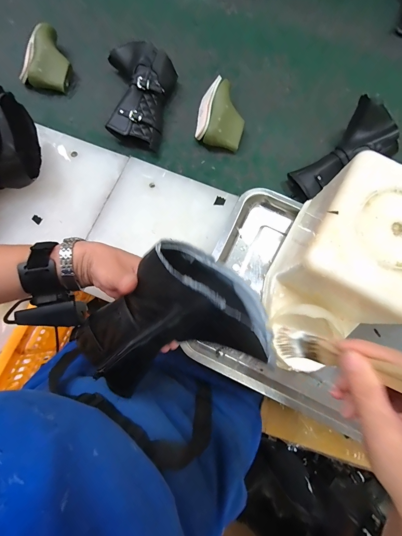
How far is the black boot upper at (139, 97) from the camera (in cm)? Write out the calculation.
Endpoints: (144, 41), (144, 147)
True size ≈ 20.8 cm
Size in the image = 147 - 41 = 106 px
Focal length ≈ 270 px
Depth = focal length × true size / size in the image = 270 × 20.8 / 106 = 53.0 cm
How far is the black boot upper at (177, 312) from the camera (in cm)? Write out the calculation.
Endpoints: (76, 342), (259, 297)
True size ≈ 17.9 cm
Size in the image = √((259 - 76)² + (342 - 297)²) = 188 px
Depth = focal length × true size / size in the image = 270 × 17.9 / 188 = 25.7 cm
